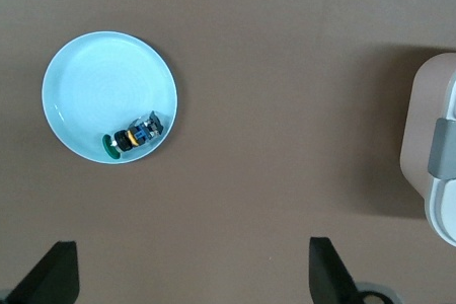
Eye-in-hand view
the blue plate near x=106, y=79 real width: 7.2in.
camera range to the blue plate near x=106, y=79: 21.3in.
